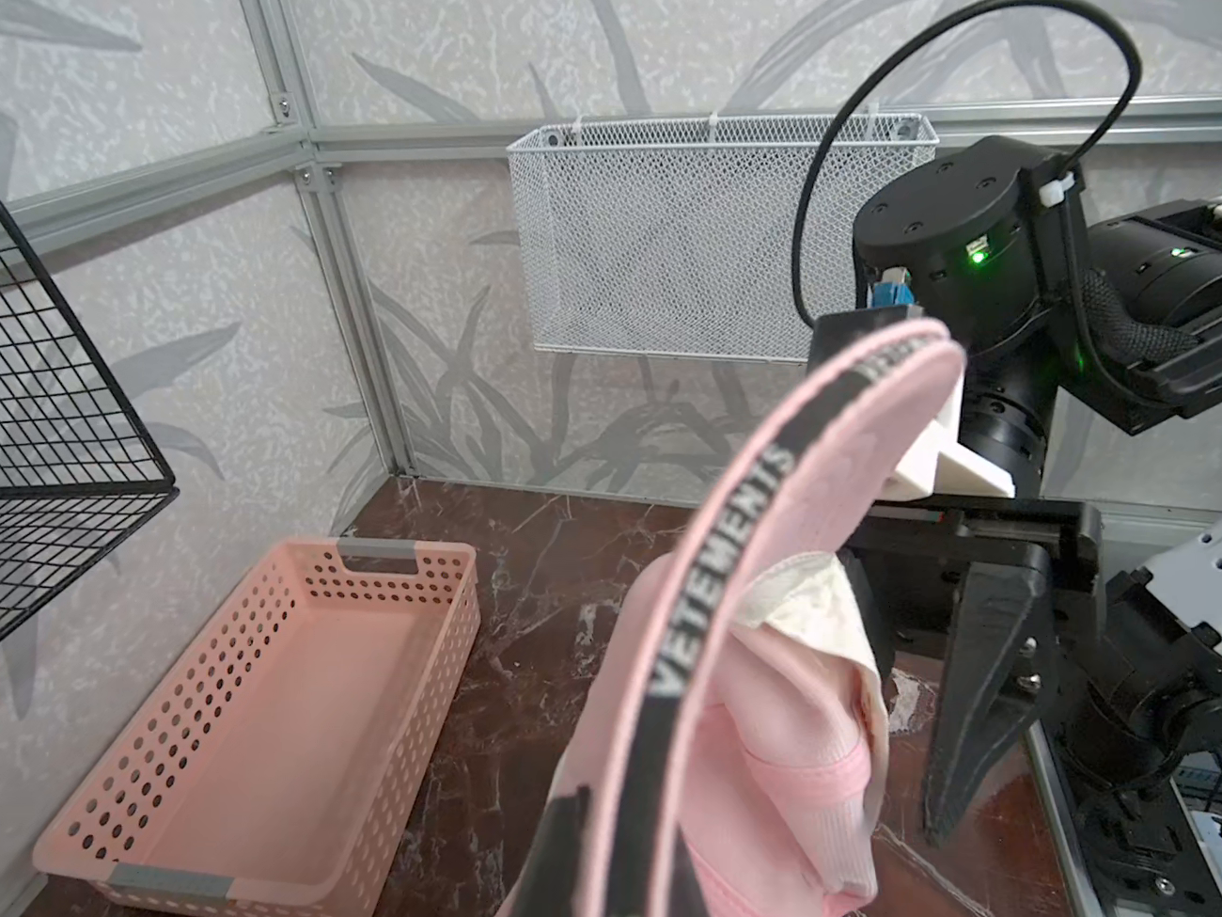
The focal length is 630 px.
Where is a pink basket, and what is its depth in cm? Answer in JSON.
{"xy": [239, 813], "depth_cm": 49.6}
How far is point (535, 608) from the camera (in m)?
0.65
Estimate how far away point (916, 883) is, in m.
0.43
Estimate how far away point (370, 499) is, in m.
0.81
